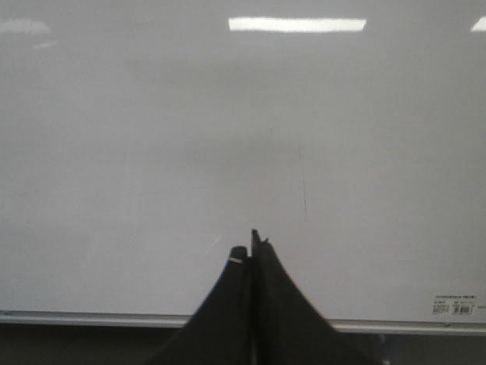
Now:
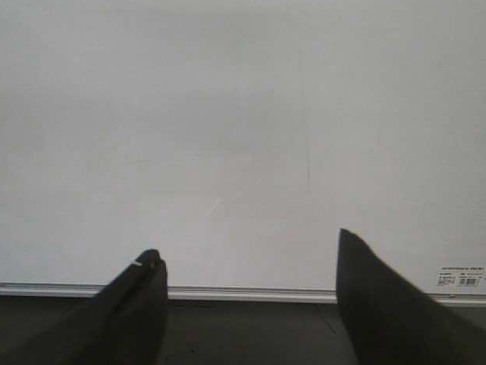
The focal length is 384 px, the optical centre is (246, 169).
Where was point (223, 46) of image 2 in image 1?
[227, 91]
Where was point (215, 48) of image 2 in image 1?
[220, 92]
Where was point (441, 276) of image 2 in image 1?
[435, 304]
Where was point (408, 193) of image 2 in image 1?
[399, 223]
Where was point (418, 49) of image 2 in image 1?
[400, 93]
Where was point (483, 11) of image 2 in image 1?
[456, 59]
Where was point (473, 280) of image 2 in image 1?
[467, 309]
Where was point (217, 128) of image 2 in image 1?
[221, 163]
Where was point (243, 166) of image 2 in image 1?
[245, 198]
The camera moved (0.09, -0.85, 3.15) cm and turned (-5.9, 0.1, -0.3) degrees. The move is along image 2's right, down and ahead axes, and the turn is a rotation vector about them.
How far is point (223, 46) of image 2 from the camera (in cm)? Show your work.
Same point in image 1: (227, 91)
Lens distortion: small
Without the rotation = (227, 91) rotated by (5.9, -0.1, 0.3) degrees = (226, 49)
Parallax in x = 226 − 223 = 3 px, too small to triangulate
Depth ≈ 33.9 cm
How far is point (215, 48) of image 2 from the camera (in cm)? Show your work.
Same point in image 1: (220, 92)
Lens distortion: small
Without the rotation = (220, 92) rotated by (5.9, -0.1, 0.3) degrees = (219, 50)
Parallax in x = 219 − 215 = 4 px, too small to triangulate
Depth ≈ 34.0 cm
